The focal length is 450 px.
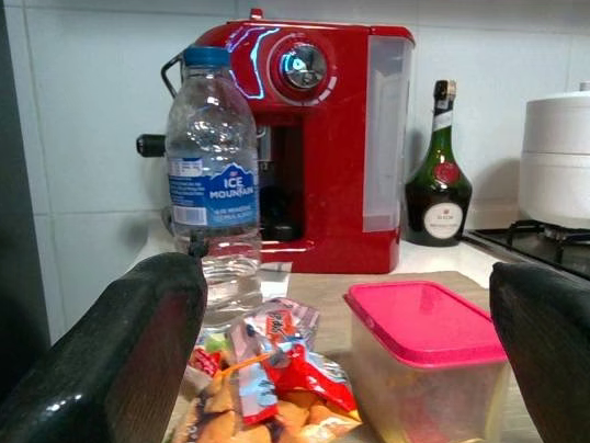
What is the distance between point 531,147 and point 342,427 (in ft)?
1.78

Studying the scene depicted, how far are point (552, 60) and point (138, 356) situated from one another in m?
0.87

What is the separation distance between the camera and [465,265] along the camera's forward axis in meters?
0.56

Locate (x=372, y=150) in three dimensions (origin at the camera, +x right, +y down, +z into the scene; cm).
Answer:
(8.7, -7.9, 49.8)

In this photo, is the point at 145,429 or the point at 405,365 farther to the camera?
the point at 405,365

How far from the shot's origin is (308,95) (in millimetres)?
468

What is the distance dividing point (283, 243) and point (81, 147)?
13.77 inches

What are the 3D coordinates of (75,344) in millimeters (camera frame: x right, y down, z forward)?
(-31, 17, 63)

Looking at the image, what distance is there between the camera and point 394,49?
0.48 meters

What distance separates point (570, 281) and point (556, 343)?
0.01 m

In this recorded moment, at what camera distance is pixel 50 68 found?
62.1cm

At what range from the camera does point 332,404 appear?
19.6 centimetres

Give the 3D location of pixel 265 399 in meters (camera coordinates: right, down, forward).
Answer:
(-0.013, 0.080, 0.199)

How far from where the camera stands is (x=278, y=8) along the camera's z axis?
65.8 cm

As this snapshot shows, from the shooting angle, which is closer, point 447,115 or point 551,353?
point 551,353

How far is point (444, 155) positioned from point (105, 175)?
0.49 metres

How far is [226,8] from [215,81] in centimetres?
41.6

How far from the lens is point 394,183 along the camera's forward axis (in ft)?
1.70

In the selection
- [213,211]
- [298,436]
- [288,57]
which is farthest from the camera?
[288,57]

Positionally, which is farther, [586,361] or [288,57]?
[288,57]

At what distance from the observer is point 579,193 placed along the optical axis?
539 millimetres

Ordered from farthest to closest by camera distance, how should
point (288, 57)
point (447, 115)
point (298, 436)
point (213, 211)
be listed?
point (447, 115) → point (288, 57) → point (213, 211) → point (298, 436)

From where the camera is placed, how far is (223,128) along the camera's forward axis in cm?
28.8
